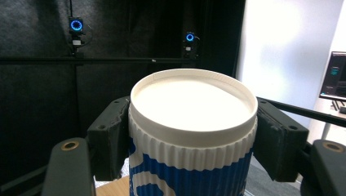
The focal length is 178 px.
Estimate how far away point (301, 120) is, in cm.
150.5
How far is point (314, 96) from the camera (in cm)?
140.6
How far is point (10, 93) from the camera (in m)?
0.953
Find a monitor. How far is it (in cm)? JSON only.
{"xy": [336, 75], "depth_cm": 130.1}
